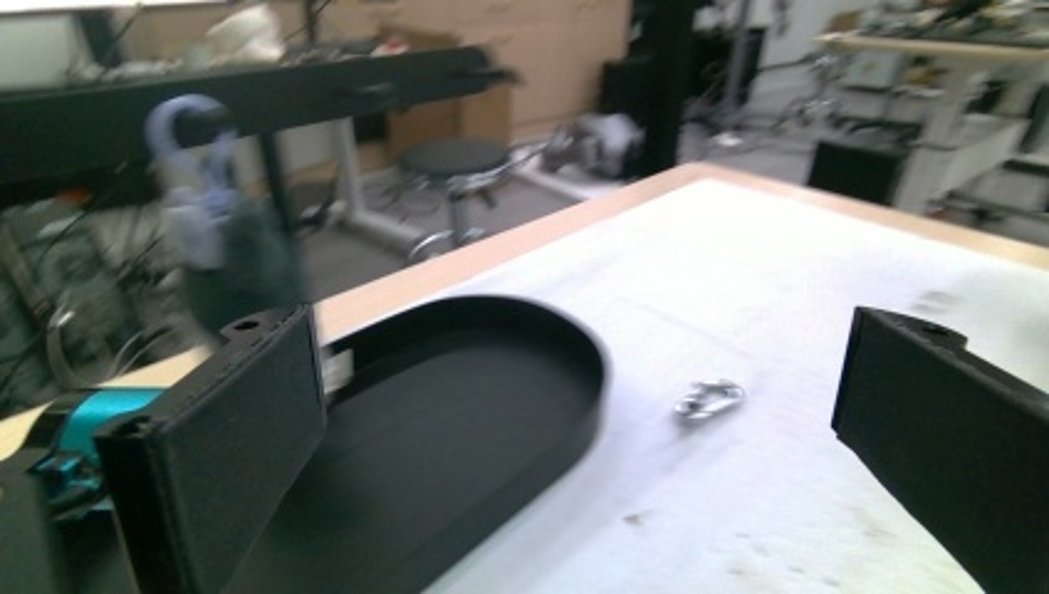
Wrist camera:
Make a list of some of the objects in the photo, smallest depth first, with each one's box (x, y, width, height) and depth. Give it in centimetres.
- black desk: [0, 47, 500, 176], 18.1 cm
- black tray: [230, 297, 374, 297], 32.1 cm
- small silver metal object: [675, 379, 70, 42], 33.3 cm
- black stool: [398, 139, 114, 123], 132.3 cm

